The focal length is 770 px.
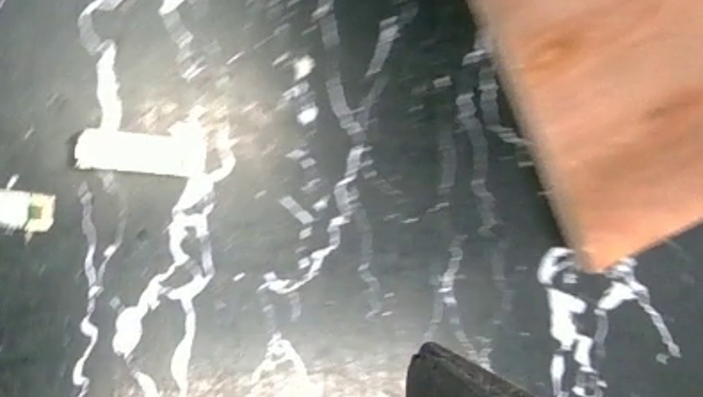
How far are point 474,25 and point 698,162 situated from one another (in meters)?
0.13

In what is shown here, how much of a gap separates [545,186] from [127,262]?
0.21m

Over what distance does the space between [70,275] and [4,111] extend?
78mm

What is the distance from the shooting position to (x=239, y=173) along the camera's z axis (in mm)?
357

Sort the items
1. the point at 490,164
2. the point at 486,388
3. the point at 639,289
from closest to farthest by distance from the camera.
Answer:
the point at 486,388
the point at 490,164
the point at 639,289

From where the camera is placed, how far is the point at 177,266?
34.7 centimetres

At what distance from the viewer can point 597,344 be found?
1.380 feet

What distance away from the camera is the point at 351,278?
14.79 inches

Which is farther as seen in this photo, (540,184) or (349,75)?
(540,184)

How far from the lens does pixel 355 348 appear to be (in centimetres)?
37.6

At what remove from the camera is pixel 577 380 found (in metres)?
0.42

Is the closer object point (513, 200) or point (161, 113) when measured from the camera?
point (161, 113)

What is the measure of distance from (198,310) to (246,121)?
0.09 meters

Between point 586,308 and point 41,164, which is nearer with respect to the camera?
point 41,164

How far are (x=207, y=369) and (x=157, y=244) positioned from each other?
63 mm

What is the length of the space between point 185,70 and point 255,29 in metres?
0.04

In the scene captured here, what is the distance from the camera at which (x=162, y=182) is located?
34.5cm

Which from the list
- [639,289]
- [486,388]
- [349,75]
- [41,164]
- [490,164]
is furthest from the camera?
[639,289]

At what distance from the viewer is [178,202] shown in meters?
0.35

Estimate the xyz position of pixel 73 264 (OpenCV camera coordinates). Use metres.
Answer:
(-0.124, 0.029, 0.331)

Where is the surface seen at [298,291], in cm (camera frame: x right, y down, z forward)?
(-2.6, 4.4, 36.7)

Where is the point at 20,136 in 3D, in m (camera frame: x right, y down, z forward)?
(-0.146, -0.029, 0.323)

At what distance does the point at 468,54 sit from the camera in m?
0.40
